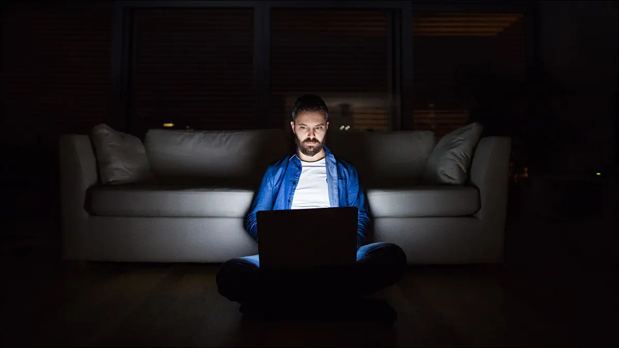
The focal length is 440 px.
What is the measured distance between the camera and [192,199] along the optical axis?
7.27 feet

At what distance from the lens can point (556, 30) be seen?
4.50 meters

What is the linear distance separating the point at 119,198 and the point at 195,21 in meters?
2.84

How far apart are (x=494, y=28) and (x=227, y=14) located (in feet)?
9.13

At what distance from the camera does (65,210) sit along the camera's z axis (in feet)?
7.40

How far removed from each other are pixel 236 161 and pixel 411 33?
8.21 ft

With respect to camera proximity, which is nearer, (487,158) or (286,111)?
(487,158)

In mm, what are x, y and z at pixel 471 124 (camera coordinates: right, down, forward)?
(938, -287, 2543)

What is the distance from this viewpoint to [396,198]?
221cm

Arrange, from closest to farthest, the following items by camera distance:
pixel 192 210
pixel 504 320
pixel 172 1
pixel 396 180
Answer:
pixel 504 320
pixel 192 210
pixel 396 180
pixel 172 1

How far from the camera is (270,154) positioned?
112 inches

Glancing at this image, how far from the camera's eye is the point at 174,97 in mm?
4500

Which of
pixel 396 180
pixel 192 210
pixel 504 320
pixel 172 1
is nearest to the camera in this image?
pixel 504 320

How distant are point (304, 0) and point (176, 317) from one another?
364cm

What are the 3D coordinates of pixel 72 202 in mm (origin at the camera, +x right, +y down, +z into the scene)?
(-1215, 146, 2252)

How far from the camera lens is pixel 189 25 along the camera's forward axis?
14.7 feet

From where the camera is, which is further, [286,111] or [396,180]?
[286,111]

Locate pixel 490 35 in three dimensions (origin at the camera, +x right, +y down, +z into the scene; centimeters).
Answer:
(189, -144, 457)

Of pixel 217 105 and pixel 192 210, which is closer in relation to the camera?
pixel 192 210

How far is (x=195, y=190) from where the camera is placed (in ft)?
7.35

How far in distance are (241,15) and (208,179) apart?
93.0 inches

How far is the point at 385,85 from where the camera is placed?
446 cm

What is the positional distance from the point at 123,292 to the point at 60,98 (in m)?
3.51
